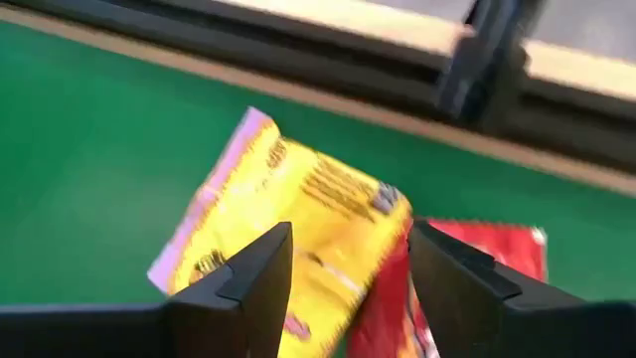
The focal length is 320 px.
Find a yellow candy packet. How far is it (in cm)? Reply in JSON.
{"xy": [274, 182], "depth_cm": 12.7}
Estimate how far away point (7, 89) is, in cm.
15.8
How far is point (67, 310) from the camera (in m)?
0.033
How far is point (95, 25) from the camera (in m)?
0.149
